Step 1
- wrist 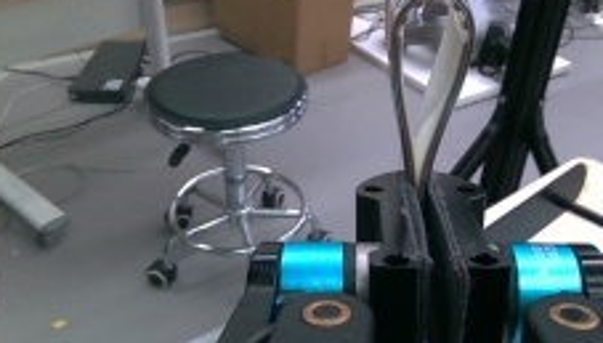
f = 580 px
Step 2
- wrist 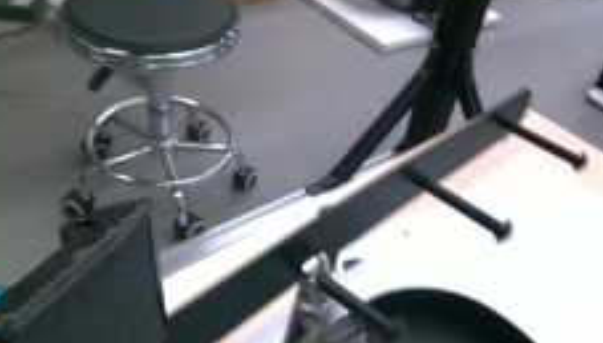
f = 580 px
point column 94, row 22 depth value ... 104.8 centimeters
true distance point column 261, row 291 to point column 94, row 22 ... 98.5 centimeters
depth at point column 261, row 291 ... 17.3 centimeters
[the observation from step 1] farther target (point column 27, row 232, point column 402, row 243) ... point column 27, row 232
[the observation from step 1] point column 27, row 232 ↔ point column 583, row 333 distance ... 157.7 centimeters
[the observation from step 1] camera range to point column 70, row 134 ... 186.1 centimeters
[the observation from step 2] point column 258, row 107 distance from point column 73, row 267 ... 165.2 centimeters
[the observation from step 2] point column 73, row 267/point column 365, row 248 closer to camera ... point column 73, row 267
